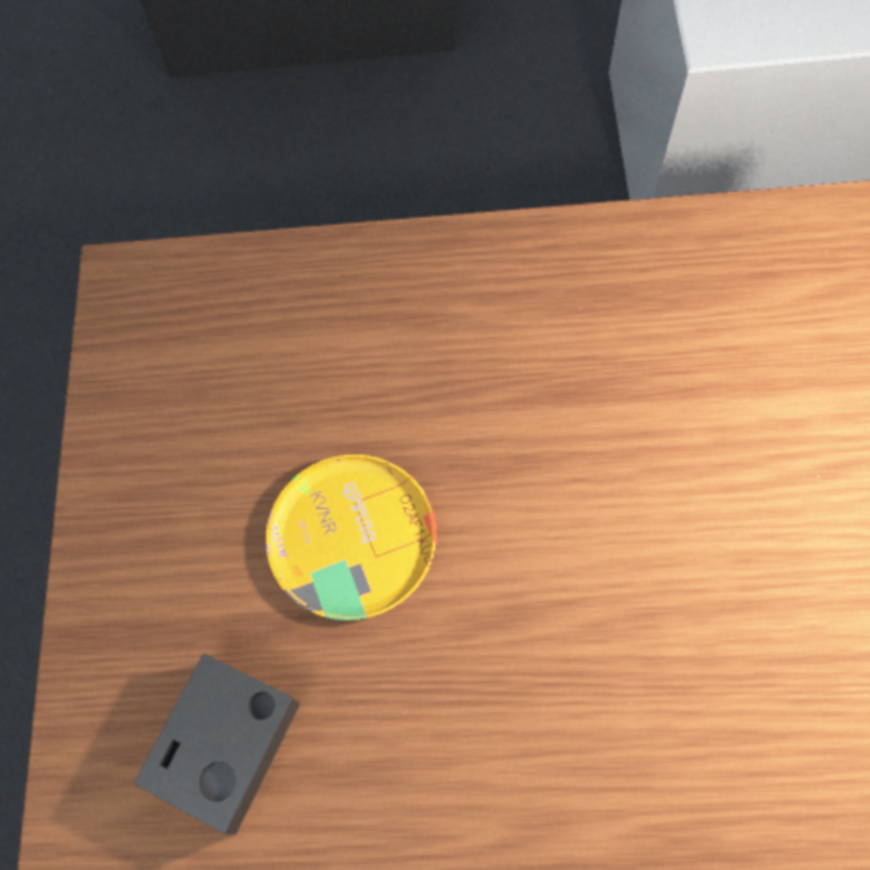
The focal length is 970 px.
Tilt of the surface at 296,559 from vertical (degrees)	90
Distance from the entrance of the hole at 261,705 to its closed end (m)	0.013
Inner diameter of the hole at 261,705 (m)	0.022
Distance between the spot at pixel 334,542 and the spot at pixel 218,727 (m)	0.188
